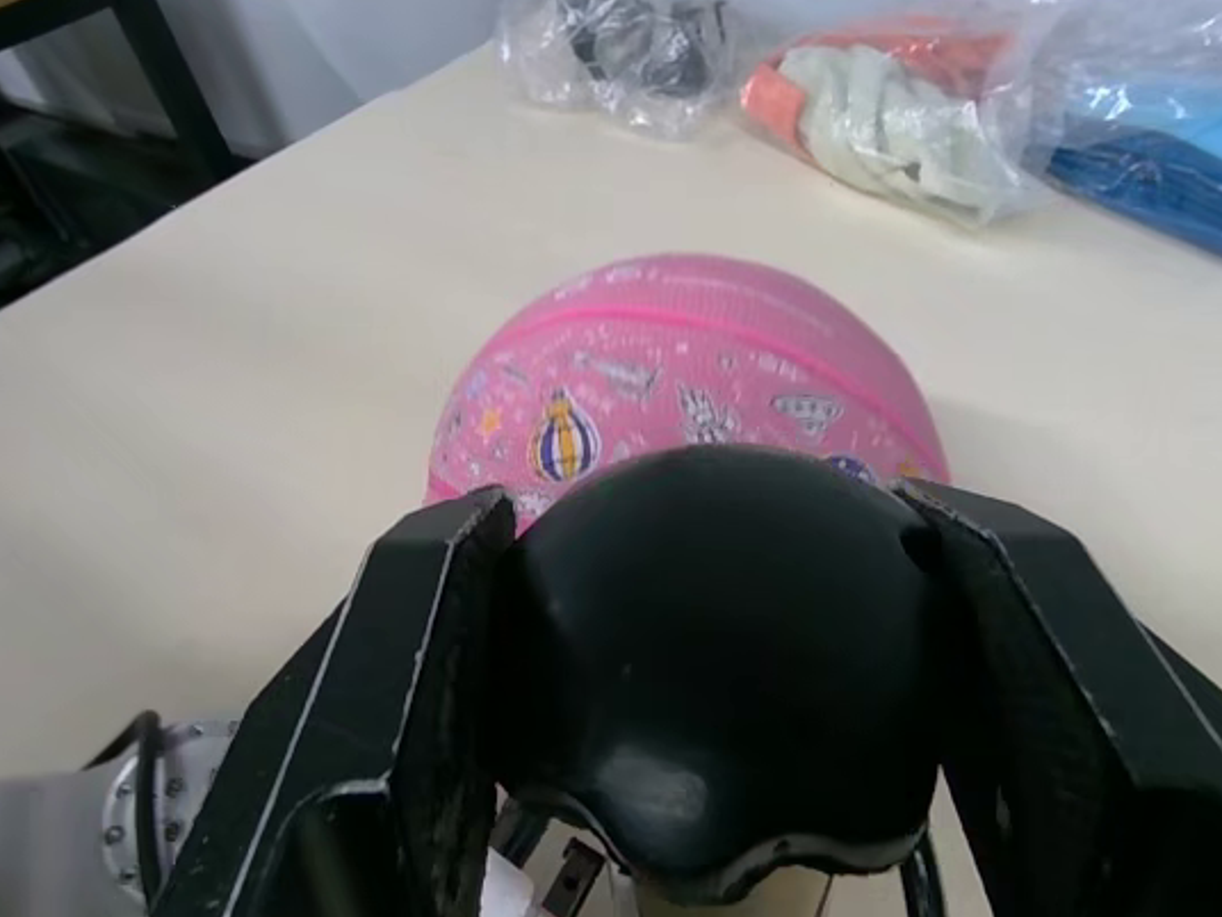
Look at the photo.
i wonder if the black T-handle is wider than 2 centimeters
yep
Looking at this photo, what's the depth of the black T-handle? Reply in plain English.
About 7.1 centimeters from the camera.
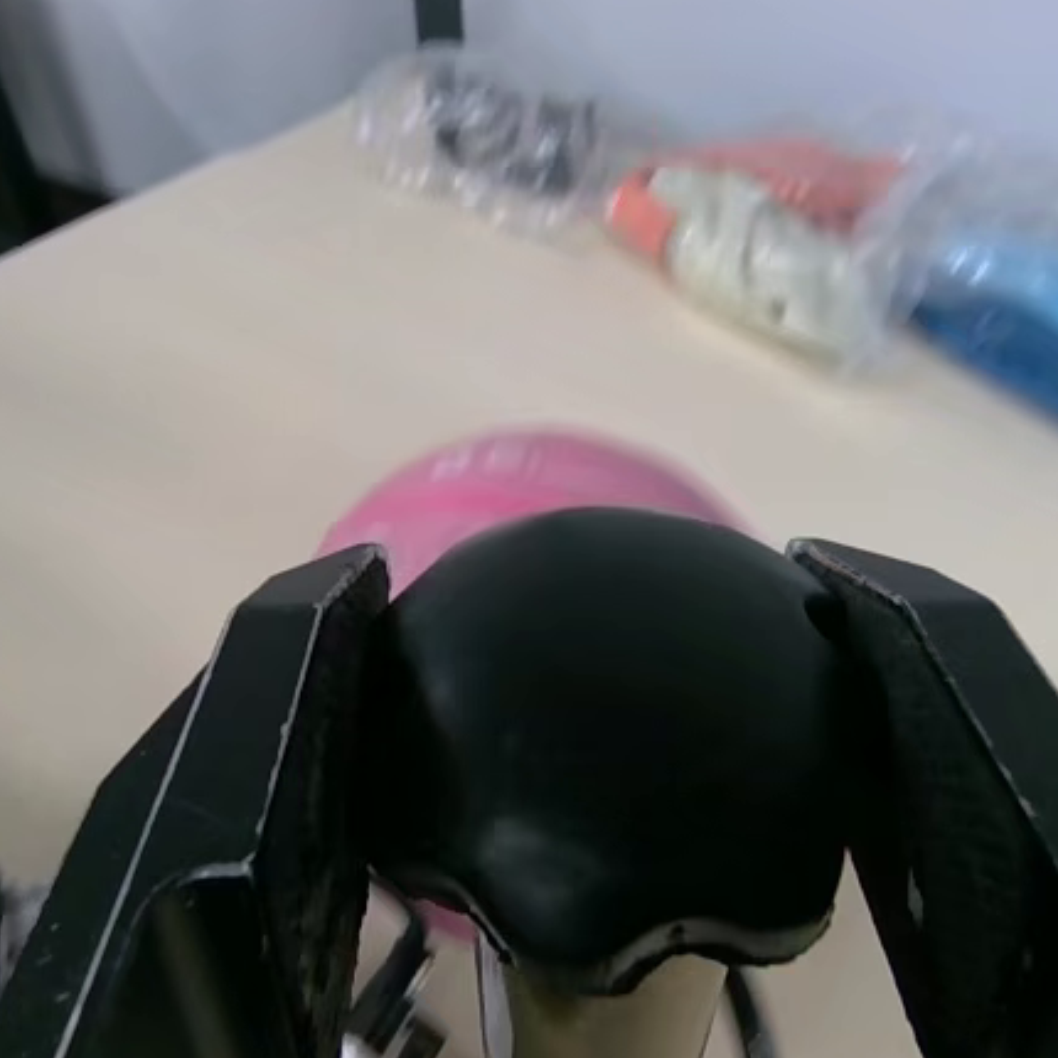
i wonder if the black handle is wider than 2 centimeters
yep
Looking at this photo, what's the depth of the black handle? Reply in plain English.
About 7.0 centimeters from the camera.
